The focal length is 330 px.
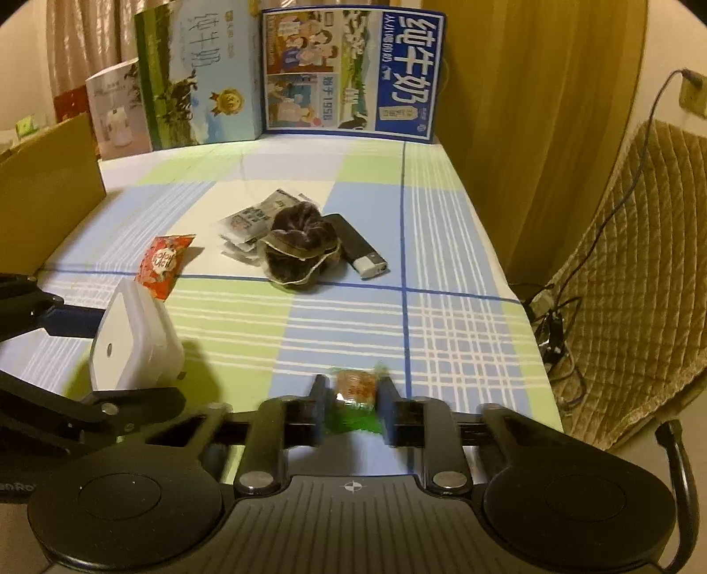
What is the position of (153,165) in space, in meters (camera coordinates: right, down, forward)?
(-0.313, -0.221, 0.420)

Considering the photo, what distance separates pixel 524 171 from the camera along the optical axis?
60.0cm

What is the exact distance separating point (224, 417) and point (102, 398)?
6.5cm

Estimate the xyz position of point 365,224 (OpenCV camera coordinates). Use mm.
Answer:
(12, -74, 295)

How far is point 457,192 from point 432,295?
0.188 meters

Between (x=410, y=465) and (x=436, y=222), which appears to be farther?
(x=436, y=222)

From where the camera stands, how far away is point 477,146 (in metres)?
0.573

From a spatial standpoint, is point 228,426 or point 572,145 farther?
point 572,145

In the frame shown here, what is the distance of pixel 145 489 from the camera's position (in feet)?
0.152

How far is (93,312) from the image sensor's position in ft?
0.495

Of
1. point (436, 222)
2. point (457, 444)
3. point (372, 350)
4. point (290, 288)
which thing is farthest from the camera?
point (436, 222)

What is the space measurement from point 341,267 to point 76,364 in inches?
8.51

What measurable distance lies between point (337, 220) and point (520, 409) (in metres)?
0.207

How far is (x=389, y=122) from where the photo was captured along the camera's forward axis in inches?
18.45

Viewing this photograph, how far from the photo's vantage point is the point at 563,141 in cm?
53.8

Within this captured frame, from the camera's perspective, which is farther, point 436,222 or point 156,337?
point 436,222

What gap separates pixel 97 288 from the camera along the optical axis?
22.6cm

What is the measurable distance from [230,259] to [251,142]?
0.316 m

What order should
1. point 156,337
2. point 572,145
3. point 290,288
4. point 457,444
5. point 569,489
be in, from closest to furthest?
1. point 569,489
2. point 457,444
3. point 156,337
4. point 290,288
5. point 572,145

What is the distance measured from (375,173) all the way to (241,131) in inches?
10.13

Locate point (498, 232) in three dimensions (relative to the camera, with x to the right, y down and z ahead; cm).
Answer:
(34.4, -17.3, 71.2)

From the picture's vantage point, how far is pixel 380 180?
0.366 meters

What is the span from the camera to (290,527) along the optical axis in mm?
45
